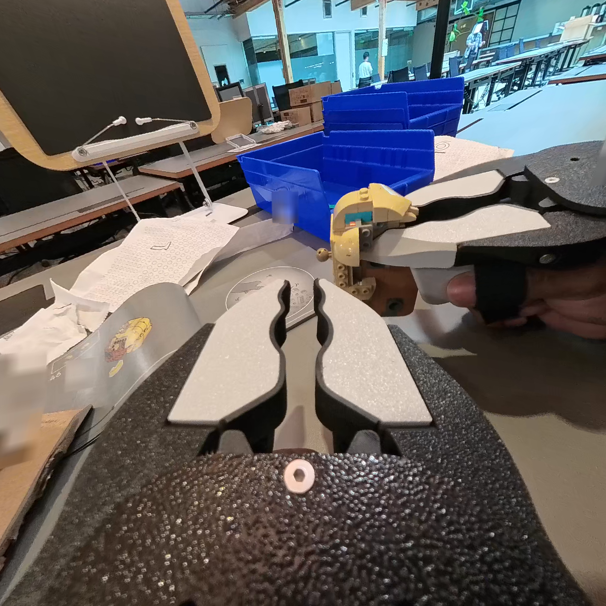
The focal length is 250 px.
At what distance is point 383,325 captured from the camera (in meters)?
0.094

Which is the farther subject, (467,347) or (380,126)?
(380,126)

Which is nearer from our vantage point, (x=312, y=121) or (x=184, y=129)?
(x=184, y=129)

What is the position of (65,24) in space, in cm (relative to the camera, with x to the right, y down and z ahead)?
(-35.6, -41.6, 38.0)

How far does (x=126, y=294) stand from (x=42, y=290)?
0.720ft

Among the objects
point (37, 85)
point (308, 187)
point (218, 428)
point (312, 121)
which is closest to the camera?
point (218, 428)

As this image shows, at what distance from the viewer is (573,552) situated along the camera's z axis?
11.5cm

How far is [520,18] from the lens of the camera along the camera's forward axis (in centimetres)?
454.3

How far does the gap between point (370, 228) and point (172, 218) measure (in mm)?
417

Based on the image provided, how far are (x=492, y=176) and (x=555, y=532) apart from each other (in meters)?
0.192

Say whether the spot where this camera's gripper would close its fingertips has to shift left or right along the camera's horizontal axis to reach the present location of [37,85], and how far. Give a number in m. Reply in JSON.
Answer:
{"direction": "left", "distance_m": 0.392}

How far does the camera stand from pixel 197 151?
76.96 inches

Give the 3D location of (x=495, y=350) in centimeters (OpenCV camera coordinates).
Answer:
(15.0, 3.7, 19.8)

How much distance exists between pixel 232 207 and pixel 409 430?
1.959 feet

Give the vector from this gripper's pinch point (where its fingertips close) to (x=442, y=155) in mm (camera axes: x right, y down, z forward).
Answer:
(251, -253, 311)

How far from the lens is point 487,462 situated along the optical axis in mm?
55

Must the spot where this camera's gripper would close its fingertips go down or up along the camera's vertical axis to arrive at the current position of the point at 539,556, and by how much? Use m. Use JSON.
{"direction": "down", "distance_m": 0.053}

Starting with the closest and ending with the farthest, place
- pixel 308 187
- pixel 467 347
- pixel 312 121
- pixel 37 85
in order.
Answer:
pixel 467 347 → pixel 308 187 → pixel 37 85 → pixel 312 121

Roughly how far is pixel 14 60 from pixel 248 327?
589 mm

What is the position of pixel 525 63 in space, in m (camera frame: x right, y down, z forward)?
(3.711, -3.984, 4.231)

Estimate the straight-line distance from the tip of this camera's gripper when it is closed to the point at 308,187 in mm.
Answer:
238

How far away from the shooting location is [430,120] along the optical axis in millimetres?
575

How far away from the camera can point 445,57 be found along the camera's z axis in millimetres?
4540

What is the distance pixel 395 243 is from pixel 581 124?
3.857ft

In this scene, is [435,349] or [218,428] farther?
[435,349]

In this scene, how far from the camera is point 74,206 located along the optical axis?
1.489 meters

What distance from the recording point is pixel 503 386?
6.94 inches
